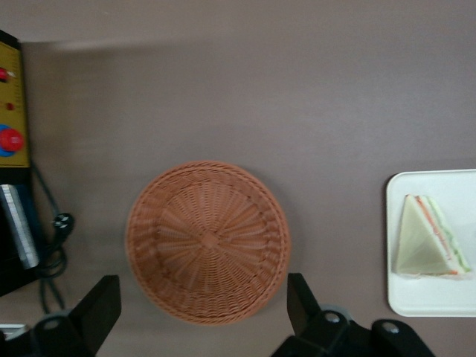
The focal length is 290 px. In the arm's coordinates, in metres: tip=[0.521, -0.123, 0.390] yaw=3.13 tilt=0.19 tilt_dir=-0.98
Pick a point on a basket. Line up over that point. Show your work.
Basket: at (209, 241)
Going straight down, the gripper lands at: (254, 208)
Gap right in the image ≈ -0.085 m
Gap up in the image ≈ -0.064 m
Image right, in the arm's axes = (cos(yaw), sin(yaw)) = (cos(3.13), sin(3.13)) = (-1.000, 0.012)
Image up, in the arm's axes = (-sin(yaw), cos(yaw)) = (-0.012, -1.000)
Move = gap right · image right + gap up · image up = -0.085 · (-1.000, 0.012) + (-0.064) · (-0.012, -1.000) = (0.086, 0.063) m
Target = tip + move = (0.521, -0.123) + (0.086, 0.063) = (0.607, -0.060) m
Length of the move = √(0.086² + 0.063²) = 0.107 m
Already lined up (within 0.02 m)? 0.107 ≥ 0.02, so no
